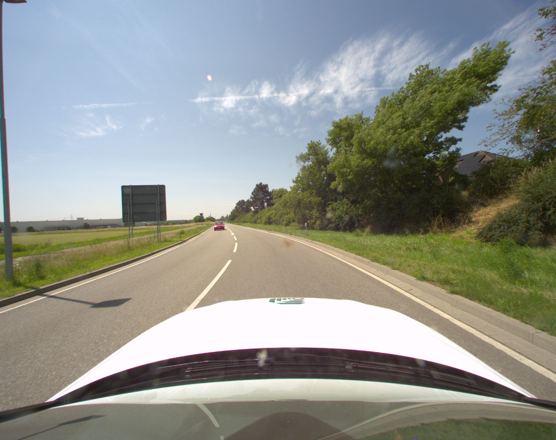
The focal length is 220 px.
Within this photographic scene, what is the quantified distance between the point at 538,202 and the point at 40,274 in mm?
16813

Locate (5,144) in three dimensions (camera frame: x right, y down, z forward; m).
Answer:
(-7.67, -2.11, 6.31)

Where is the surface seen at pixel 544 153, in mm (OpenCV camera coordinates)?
(16199, -3981, 12666)

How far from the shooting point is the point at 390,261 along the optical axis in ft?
19.7

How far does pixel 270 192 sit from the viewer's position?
70332 millimetres

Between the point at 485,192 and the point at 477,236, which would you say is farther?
the point at 485,192

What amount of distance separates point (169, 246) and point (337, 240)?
1049 cm

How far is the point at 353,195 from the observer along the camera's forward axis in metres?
15.5

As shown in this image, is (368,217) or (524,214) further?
(368,217)

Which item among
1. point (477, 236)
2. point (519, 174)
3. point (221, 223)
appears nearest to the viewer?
point (477, 236)

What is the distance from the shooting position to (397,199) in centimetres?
1407

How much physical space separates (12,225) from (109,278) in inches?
116

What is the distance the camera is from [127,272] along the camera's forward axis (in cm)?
751

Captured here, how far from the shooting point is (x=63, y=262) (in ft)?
29.6

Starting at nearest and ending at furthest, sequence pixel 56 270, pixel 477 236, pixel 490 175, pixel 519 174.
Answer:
pixel 56 270 → pixel 477 236 → pixel 519 174 → pixel 490 175

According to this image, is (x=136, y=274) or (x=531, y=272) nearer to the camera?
(x=531, y=272)

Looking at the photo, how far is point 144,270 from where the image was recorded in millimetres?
7751

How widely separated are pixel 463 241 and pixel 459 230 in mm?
1725

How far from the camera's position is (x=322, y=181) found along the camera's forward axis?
23.6 meters

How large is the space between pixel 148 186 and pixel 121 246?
22.2 ft

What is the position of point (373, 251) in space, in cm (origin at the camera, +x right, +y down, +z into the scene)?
(356, 116, 799)

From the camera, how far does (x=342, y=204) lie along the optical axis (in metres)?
20.9

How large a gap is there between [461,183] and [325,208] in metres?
11.5
